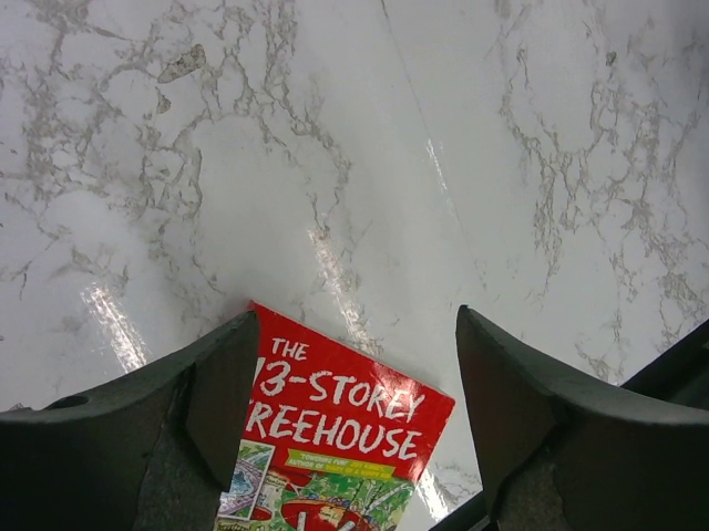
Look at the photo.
Query: The book sideways from the fingers: how far?
Result: Left by 7 mm.
Query: Can you tell how far the book is from the camera?
Result: Roughly 226 mm.
